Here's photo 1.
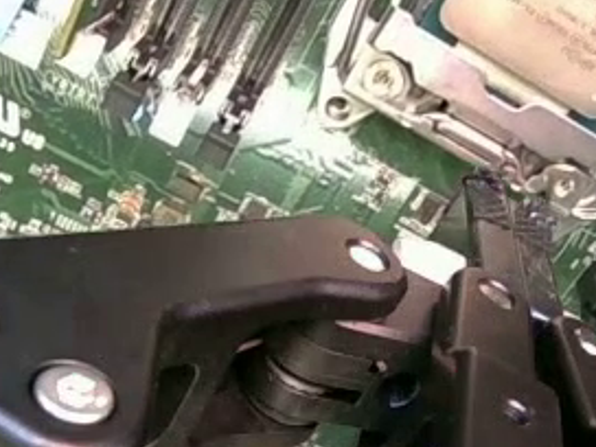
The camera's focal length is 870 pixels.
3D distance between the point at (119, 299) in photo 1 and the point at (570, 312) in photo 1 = 147 millimetres
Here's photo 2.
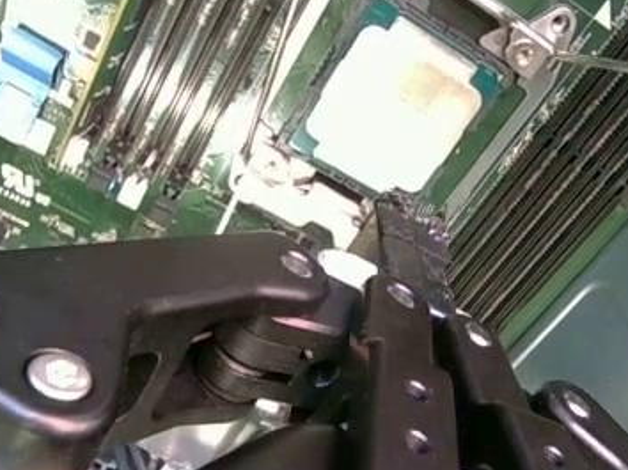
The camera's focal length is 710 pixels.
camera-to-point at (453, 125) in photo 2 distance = 217 millimetres
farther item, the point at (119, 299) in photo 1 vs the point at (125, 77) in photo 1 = the point at (125, 77) in photo 1
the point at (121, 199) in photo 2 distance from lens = 223 millimetres
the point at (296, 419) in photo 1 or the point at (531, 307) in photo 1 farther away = the point at (531, 307) in photo 1
